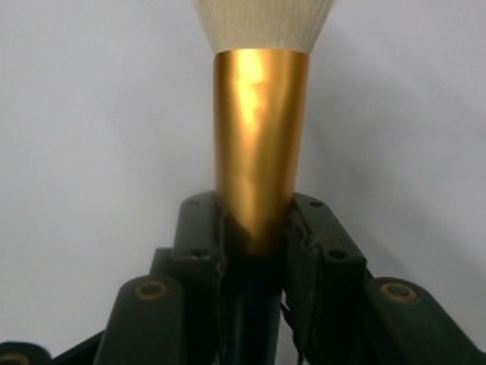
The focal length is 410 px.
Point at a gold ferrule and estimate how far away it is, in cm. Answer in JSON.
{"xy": [258, 73], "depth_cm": 7.9}
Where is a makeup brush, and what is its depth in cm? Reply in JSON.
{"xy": [262, 19], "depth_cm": 7.6}
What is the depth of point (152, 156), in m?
0.164
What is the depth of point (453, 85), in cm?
15.6
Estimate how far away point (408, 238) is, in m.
0.147
